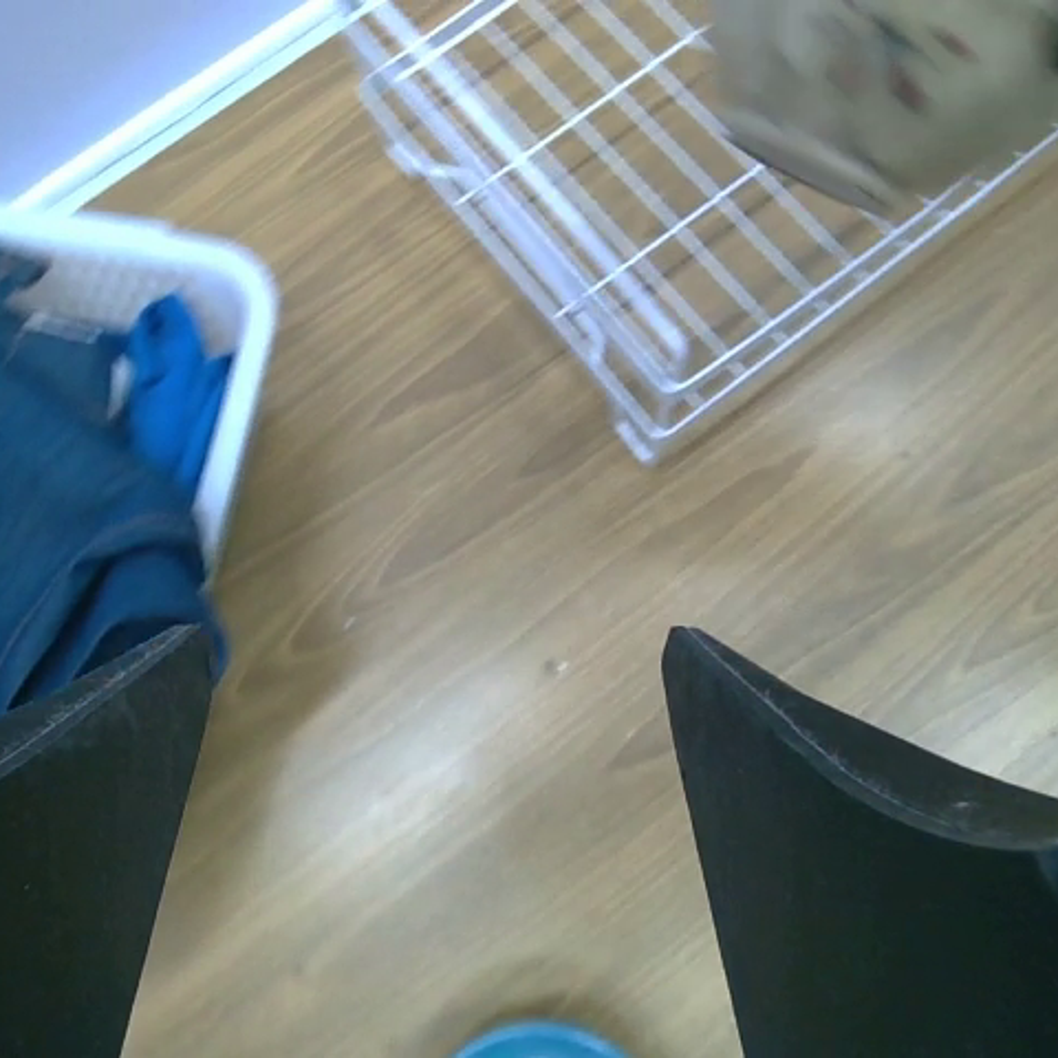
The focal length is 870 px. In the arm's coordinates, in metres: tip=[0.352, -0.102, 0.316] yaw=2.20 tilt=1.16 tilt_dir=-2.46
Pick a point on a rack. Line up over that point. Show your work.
Rack: pixel (682, 265)
Spot straight below the gripper: (525, 743)
Offset right in the picture ≈ 0.093 m
Offset up in the picture ≈ 0.259 m
Picture right, in the arm's axes = (cos(yaw), sin(yaw)) = (cos(2.20), sin(2.20)) = (-0.589, 0.808)
Picture up, in the arm's axes = (-sin(yaw), cos(yaw)) = (-0.808, -0.589)
Move = offset right * picture right + offset up * picture up = 0.093 * (-0.589, 0.808) + 0.259 * (-0.808, -0.589) = (-0.264, -0.077) m
Goal = tip + move = (0.352, -0.102) + (-0.264, -0.077) = (0.088, -0.179) m
Length of the move = sqrt((-0.264)^2 + (-0.077)^2) = 0.275 m
Lined up before moving (within 0.02 m)? 0.275 >= 0.02, so no
